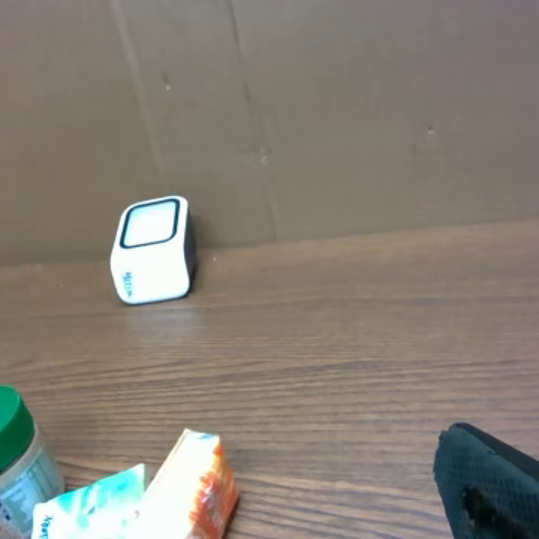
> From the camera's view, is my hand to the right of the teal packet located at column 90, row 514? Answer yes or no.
Yes.
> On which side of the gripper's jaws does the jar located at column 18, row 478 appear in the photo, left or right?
Left.
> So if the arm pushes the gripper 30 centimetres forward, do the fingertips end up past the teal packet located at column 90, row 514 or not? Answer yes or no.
Yes.
